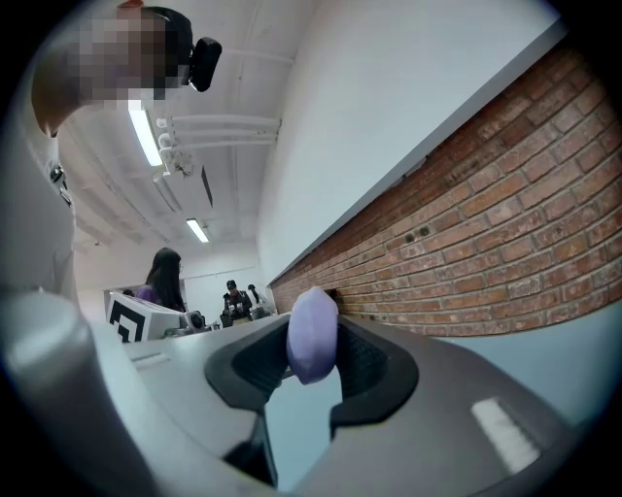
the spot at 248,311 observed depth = 242 centimeters.
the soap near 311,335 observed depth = 8 centimeters.
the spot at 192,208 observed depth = 204 centimeters.
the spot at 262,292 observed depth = 399 centimeters.
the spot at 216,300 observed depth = 348 centimeters.
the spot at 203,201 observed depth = 201 centimeters.
